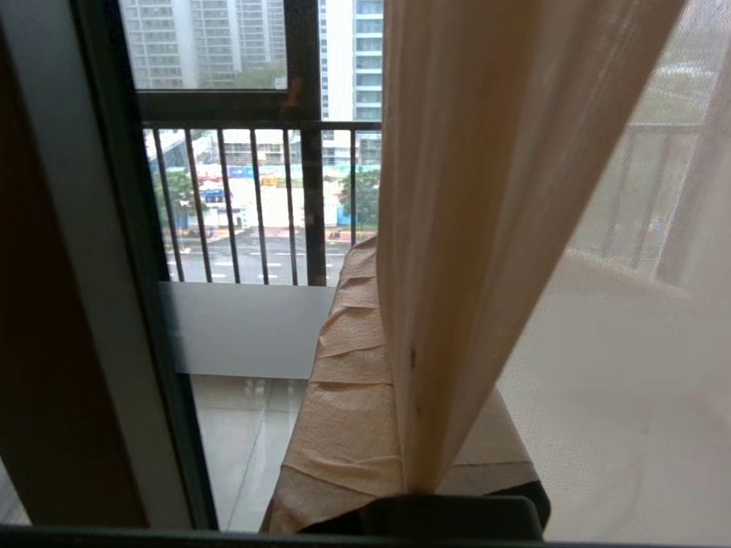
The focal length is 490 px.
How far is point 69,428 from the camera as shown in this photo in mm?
302

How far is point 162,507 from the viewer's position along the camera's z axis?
0.363 metres

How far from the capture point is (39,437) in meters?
0.303

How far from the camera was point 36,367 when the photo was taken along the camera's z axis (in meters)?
0.280

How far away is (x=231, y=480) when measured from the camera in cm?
146.3

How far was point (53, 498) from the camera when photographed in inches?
12.84

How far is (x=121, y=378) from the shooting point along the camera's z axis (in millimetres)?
302

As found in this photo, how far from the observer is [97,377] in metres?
0.284

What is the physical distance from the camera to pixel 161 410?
0.352 metres
